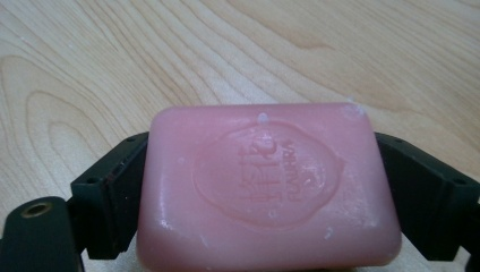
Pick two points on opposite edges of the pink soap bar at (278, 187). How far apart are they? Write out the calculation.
Real size ~ 7.1 cm
Opposite edges: (142, 191), (387, 184)
Size in pixels = sqrt((387 - 142)**2 + (191 - 184)**2) = 245 px
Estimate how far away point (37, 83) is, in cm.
11.8
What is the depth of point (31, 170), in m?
0.100
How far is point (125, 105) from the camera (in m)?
0.114
